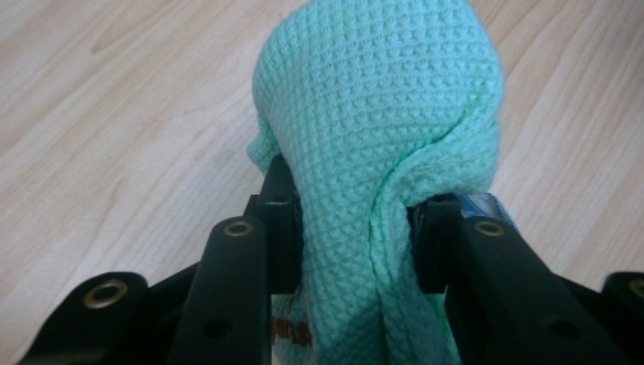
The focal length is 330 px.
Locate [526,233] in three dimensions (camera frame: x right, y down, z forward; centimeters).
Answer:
(10.3, 2.5, 16.5)

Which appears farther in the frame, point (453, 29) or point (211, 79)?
point (211, 79)

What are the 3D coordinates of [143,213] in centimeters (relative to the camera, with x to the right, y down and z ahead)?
(-8.6, 1.5, 15.8)

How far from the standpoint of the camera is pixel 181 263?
0.504 ft

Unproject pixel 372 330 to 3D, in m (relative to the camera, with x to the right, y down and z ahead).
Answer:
(0.012, 0.035, 0.077)

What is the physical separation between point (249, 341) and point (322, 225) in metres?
0.036

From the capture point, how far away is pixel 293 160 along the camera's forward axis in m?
0.086

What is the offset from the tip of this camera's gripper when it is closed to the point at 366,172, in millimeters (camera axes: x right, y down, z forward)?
(1, -4, -33)

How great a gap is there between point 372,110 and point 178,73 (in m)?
0.138

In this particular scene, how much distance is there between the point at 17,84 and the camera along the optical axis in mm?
170

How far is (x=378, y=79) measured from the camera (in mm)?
77

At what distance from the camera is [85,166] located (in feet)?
0.534

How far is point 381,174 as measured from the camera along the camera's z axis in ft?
0.259

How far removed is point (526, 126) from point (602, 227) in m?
0.063

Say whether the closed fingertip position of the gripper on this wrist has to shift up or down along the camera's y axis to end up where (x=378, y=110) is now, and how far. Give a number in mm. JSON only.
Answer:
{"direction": "up", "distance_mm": 19}

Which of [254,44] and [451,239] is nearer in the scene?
[451,239]

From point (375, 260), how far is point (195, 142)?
12.4cm

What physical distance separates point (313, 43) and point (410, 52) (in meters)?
0.023

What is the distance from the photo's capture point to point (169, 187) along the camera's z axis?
161 millimetres

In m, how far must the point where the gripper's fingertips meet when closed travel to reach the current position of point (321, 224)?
0.034

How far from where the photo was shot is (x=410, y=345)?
74 mm

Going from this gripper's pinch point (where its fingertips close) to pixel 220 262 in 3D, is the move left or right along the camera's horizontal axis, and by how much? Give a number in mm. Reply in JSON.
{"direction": "left", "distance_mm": 30}

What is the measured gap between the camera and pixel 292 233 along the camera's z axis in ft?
0.266

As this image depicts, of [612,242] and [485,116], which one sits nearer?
[485,116]
